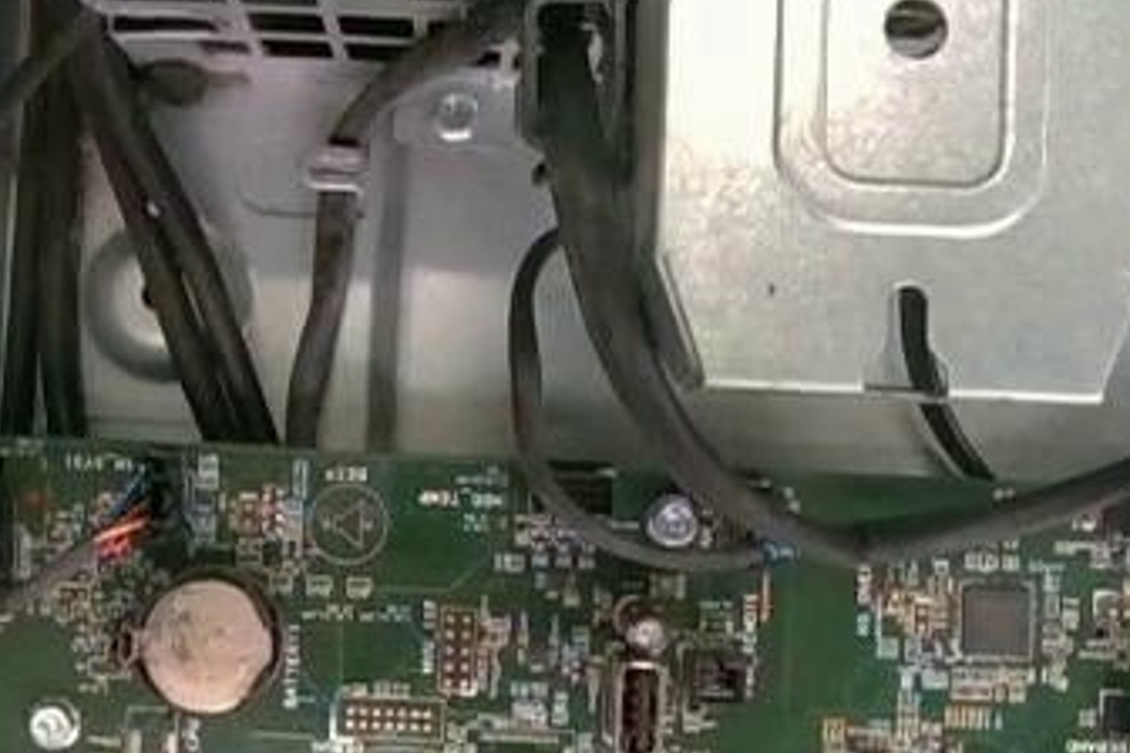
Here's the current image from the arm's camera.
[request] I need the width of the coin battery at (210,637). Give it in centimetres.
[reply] 2.1 cm
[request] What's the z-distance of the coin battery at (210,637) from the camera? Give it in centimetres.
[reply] 20.1 cm
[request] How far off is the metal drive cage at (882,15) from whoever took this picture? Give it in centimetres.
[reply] 12.8 cm
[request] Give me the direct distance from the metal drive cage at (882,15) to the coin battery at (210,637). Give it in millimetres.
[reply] 130 mm
